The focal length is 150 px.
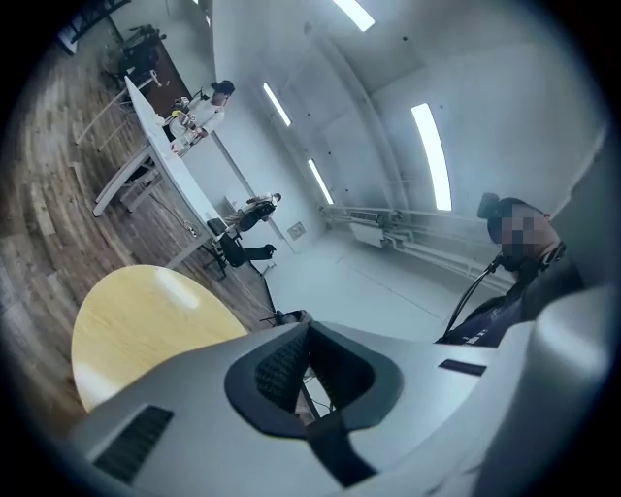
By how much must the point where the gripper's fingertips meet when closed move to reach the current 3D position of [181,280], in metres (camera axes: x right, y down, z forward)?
(-0.543, 0.086, 0.377)

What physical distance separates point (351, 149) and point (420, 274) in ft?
11.149

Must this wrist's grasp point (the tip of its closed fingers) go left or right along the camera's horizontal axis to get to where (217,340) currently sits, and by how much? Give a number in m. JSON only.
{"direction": "left", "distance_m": 0.369}

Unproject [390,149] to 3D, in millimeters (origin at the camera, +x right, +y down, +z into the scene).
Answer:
(1624, -1990, 2443)

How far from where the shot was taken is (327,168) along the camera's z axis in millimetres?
4308

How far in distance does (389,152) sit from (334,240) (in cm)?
364.0

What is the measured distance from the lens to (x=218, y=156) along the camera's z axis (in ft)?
12.850

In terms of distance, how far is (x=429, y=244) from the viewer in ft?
9.249

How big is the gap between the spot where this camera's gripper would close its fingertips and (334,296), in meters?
3.645

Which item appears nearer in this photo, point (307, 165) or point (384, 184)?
point (384, 184)

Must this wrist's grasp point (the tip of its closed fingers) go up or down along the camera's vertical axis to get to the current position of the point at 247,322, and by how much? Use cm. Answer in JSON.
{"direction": "down", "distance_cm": 135.0}

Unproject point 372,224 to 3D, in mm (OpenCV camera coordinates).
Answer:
(1598, -571, 3628)

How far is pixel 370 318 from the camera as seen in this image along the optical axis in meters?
2.603

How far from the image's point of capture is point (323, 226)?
644.0 cm

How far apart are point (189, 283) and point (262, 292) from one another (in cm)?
433.2

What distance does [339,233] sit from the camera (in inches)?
231.27

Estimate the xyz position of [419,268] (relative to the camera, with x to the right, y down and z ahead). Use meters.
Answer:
(2.442, 0.490, 2.832)

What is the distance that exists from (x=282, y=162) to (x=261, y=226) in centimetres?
254.4

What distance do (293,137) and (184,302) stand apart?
5491mm

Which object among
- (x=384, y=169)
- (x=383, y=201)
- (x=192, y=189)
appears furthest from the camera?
(x=383, y=201)

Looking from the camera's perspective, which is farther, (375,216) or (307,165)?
(307,165)

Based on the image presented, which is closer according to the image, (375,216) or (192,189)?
(192,189)

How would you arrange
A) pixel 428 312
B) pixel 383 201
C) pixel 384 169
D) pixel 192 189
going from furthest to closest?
pixel 383 201 → pixel 384 169 → pixel 428 312 → pixel 192 189

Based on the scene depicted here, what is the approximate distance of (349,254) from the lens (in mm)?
4502

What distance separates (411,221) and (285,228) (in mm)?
4348

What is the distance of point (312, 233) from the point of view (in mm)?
6319

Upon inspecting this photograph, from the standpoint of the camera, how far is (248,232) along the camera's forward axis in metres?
5.284
